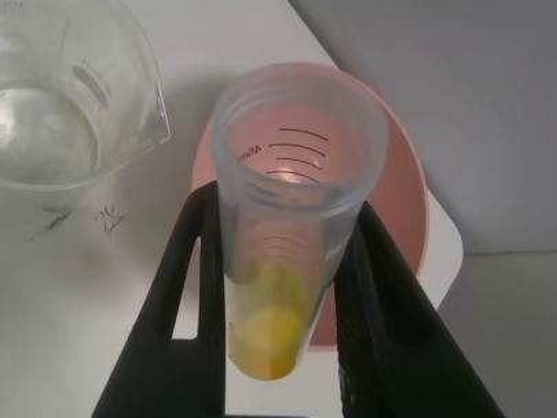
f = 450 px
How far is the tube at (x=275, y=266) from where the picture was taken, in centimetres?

10.4 centimetres.

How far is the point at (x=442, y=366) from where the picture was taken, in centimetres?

7.6 centimetres.

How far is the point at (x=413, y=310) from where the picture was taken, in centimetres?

8.6 centimetres.

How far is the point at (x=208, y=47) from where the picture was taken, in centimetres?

28.9 centimetres.

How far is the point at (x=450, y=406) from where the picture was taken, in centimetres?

6.9 centimetres.

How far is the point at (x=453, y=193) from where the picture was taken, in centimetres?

38.0 centimetres.

